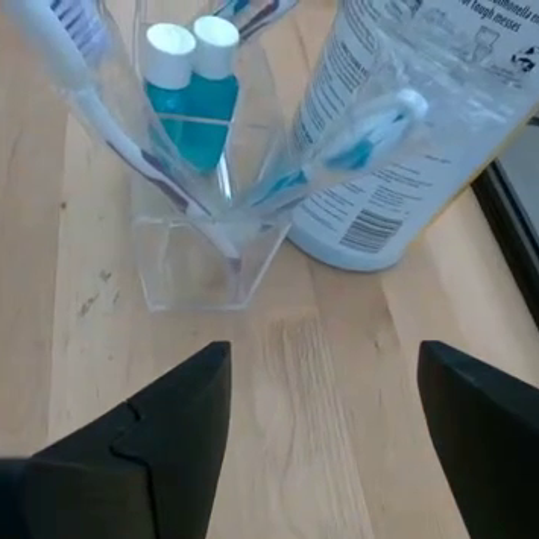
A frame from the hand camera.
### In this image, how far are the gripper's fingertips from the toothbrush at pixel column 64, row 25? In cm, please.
10 cm

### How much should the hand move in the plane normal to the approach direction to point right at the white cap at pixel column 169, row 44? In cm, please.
left by 6 cm, then up by 8 cm

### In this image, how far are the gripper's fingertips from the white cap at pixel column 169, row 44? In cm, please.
17 cm

